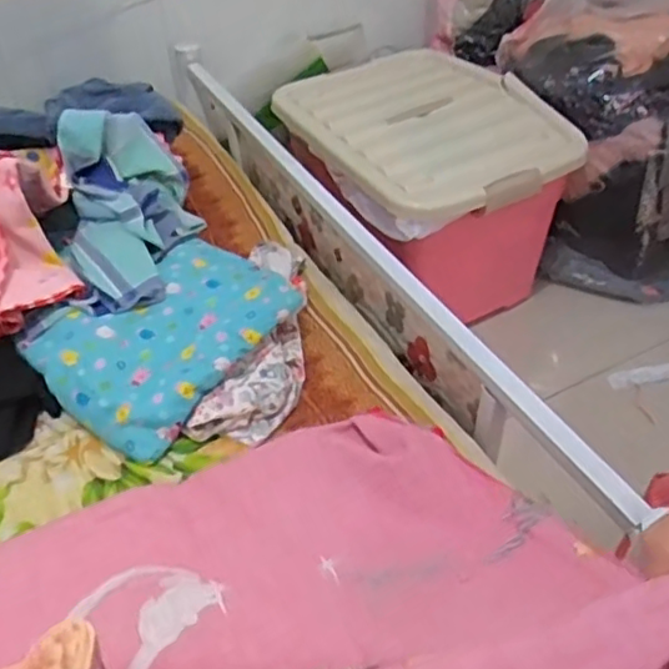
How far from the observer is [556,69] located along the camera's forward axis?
4.597ft

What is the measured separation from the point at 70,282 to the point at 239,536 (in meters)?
0.407

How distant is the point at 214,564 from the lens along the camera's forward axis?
0.603 metres

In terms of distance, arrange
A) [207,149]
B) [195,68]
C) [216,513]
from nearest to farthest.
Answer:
[216,513]
[207,149]
[195,68]

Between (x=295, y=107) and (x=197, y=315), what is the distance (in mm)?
783

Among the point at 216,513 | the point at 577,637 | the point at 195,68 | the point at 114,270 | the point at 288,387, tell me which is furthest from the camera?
the point at 195,68

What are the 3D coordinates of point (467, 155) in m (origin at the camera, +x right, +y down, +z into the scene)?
(0.250, -0.337, 1.330)

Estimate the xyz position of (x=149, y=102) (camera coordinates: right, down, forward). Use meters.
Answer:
(-0.280, -0.350, 1.072)

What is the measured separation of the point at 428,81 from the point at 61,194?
0.922 metres

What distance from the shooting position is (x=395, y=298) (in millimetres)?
879

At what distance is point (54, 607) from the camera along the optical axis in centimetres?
59.0

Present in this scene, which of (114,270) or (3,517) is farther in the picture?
(114,270)

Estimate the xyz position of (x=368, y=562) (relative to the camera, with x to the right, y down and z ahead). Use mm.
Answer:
(30, 196, 611)

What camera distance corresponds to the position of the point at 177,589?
535 mm

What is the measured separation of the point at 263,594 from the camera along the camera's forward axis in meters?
0.538

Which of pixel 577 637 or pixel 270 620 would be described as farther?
pixel 270 620

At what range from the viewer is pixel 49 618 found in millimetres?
582

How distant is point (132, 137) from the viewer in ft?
3.254

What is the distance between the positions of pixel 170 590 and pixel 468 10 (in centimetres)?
151.7

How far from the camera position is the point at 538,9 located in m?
1.639

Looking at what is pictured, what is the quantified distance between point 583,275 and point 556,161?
0.428 metres

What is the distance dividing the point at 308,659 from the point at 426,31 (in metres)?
1.636

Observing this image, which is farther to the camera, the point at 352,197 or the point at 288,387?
the point at 352,197
